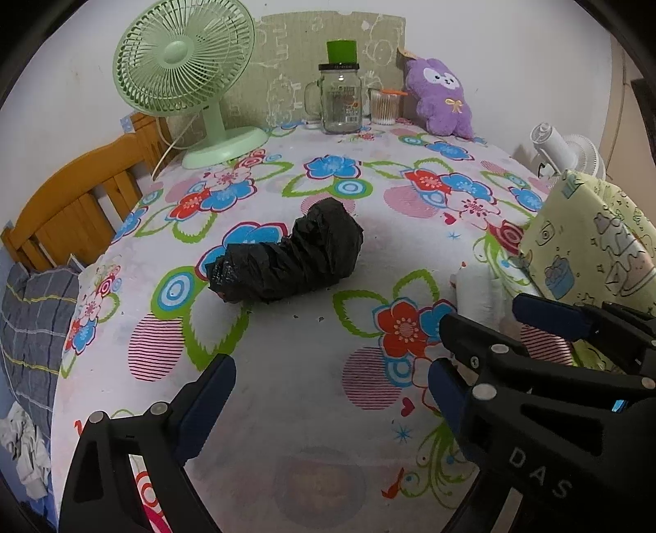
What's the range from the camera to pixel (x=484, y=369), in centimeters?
~6.9 centimeters.
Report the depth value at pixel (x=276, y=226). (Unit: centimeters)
~22.6 centimeters.
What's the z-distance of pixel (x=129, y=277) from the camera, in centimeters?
~19.7 centimeters.
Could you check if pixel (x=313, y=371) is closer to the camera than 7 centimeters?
No.
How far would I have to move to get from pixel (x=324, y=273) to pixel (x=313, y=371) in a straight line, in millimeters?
~61 millimeters.
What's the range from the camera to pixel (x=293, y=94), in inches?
~17.1 inches.
